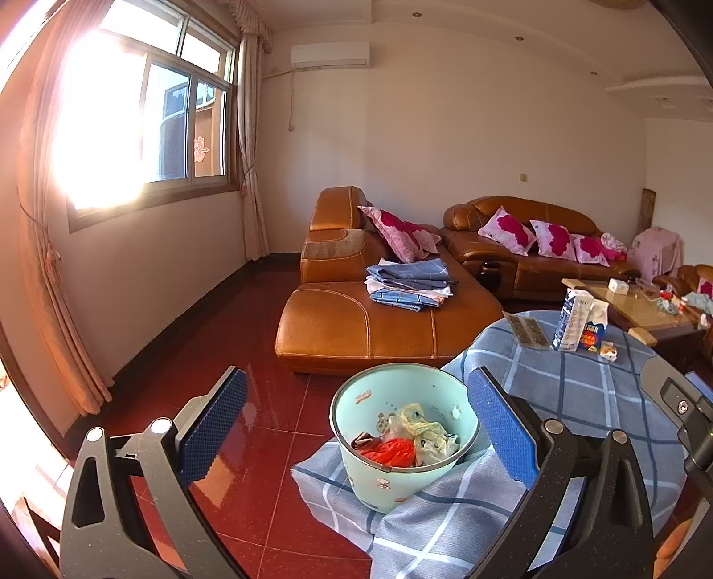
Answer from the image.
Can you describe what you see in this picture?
A living room with brown leather sofas, pink and white cushions and a red tiled floor, with a trash bin and a blue checked cloth in front of the gripper.
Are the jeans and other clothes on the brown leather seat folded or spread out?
Folded in a stack
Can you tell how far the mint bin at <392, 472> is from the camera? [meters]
I'd say 0.27 meters.
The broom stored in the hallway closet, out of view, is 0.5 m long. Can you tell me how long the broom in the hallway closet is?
The broom in the hallway closet is 0.5 m long.
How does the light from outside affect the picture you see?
Bright sunlight overexposes part of the window, while the rest of the room is clearly visible.
